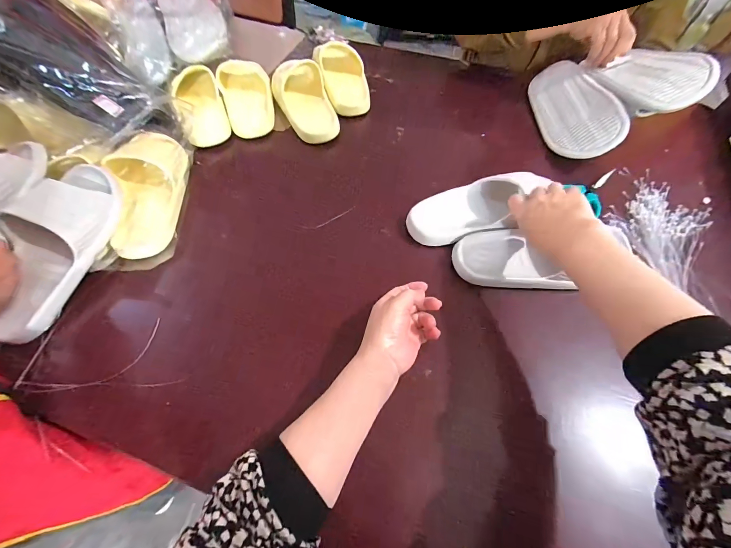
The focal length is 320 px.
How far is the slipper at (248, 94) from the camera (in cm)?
66.0
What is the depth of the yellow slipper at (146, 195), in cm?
51.1
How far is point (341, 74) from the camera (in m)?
0.66
